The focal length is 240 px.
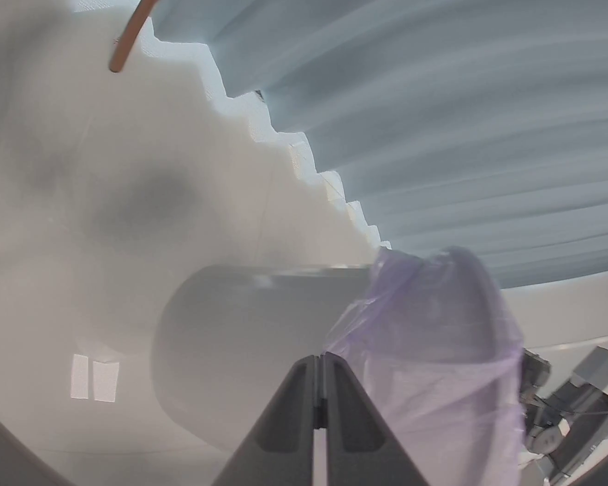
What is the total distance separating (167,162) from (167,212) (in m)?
0.10

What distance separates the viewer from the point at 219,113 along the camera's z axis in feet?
1.64

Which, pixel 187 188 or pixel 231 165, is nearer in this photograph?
pixel 187 188

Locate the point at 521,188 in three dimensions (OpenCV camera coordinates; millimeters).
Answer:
(770, -191, 644)

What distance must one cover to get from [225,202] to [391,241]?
38.12 inches

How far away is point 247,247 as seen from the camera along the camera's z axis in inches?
21.31

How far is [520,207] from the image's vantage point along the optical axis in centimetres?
74.1

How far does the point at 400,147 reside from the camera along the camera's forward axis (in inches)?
23.14

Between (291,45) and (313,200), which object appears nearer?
(291,45)

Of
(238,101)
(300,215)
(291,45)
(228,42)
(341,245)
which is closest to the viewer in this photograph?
(291,45)

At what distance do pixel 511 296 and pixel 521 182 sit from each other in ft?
5.49

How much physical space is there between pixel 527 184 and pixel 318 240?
0.77 m

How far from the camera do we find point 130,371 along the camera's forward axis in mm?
295

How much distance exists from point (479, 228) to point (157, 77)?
1278 mm

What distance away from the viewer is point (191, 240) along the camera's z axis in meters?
0.42

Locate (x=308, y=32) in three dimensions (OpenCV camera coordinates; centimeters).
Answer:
(0.4, -37.7, 33.8)

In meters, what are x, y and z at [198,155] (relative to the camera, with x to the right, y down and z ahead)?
(-0.218, -0.177, 0.449)

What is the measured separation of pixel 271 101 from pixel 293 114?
7.9 centimetres

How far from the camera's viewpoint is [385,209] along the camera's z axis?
3.110ft

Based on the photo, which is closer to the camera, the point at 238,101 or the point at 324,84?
the point at 324,84

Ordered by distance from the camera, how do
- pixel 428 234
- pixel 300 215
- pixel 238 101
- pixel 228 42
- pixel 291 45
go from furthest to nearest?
pixel 428 234
pixel 300 215
pixel 238 101
pixel 228 42
pixel 291 45

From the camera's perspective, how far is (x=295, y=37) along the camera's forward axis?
0.35 m

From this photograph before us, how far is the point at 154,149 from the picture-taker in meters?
0.38
